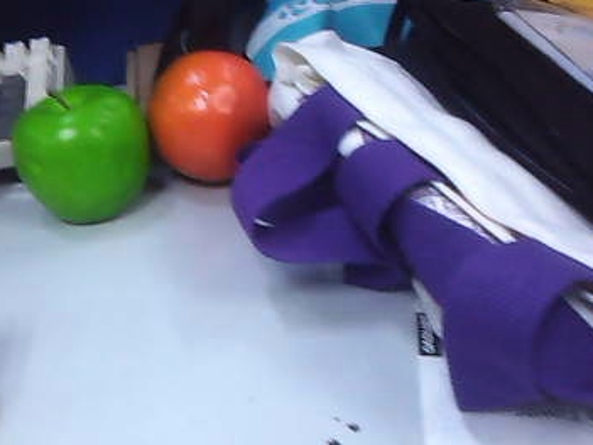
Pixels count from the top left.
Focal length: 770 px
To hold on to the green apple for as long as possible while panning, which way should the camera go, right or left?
left
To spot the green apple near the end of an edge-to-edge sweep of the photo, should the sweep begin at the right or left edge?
right
